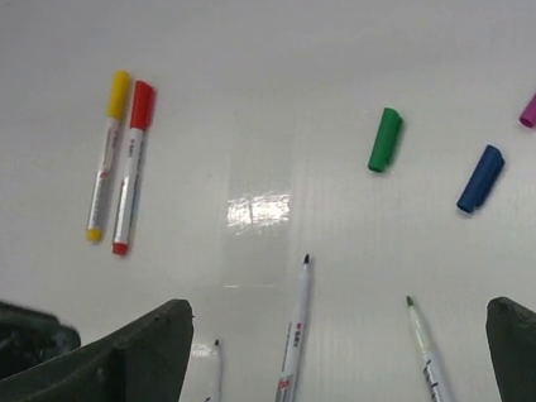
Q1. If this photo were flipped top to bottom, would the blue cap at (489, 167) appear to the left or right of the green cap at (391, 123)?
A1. Right

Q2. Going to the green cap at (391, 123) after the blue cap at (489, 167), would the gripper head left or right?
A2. Left

